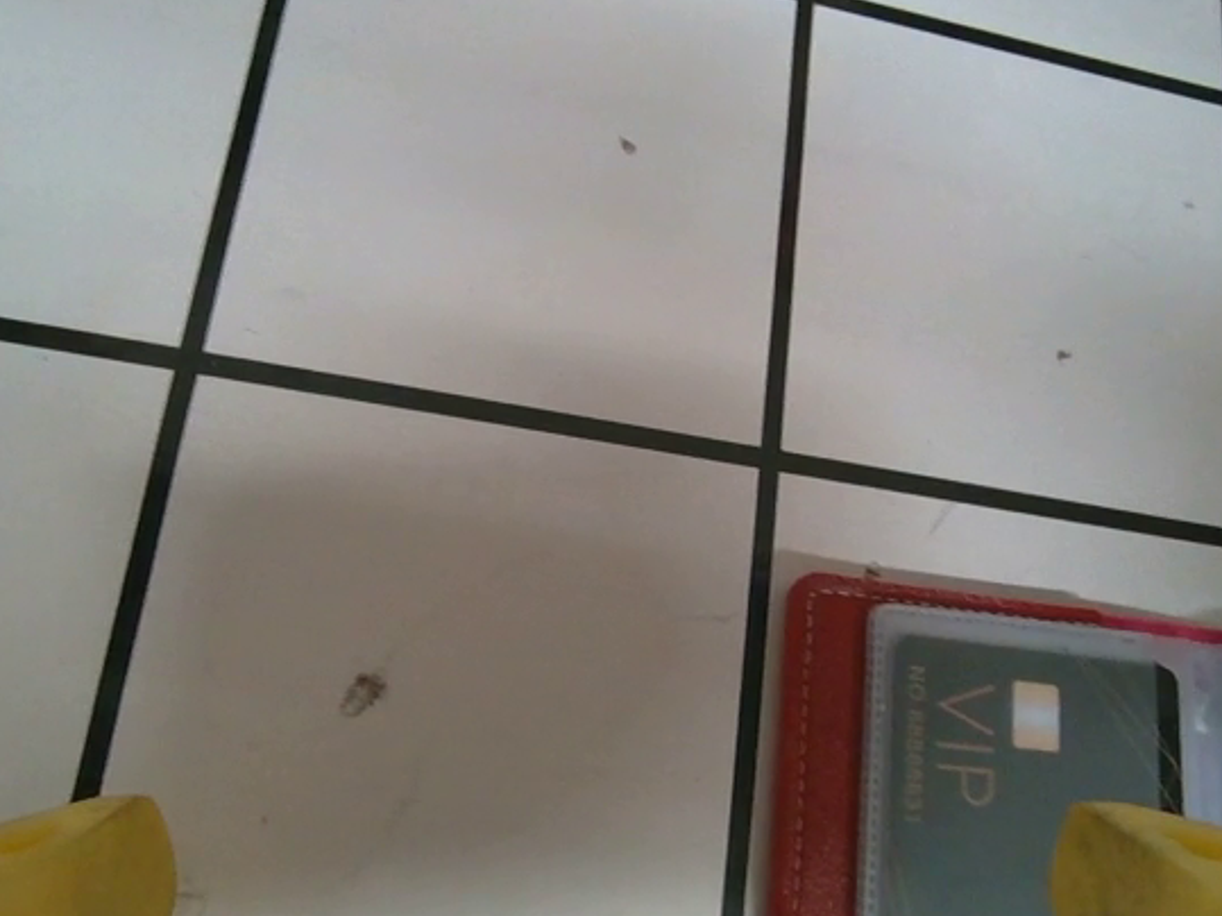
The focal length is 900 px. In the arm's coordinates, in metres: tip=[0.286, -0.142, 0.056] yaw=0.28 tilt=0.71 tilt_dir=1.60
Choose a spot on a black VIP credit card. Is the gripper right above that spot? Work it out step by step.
Black VIP credit card: at (1007, 738)
Going straight down, the gripper lands at: (544, 804)
Gap right in the image ≈ 0.081 m
Gap up in the image ≈ 0.009 m
Image right, in the arm's axes = (cos(yaw), sin(yaw)) = (cos(0.28), sin(0.28)) = (0.961, 0.276)
Image up, in the arm's axes = (-sin(yaw), cos(yaw)) = (-0.276, 0.961)
Move = gap right × image right + gap up × image up = 0.081 × (0.961, 0.276) + 0.009 × (-0.276, 0.961) = (0.075, 0.031) m
Goal = tip + move = (0.286, -0.142) + (0.075, 0.031) = (0.361, -0.111) m
Distance to move = √(0.075² + 0.031²) = 0.081 m
Lined up (within 0.02 m)? 0.081 ≥ 0.02, so no
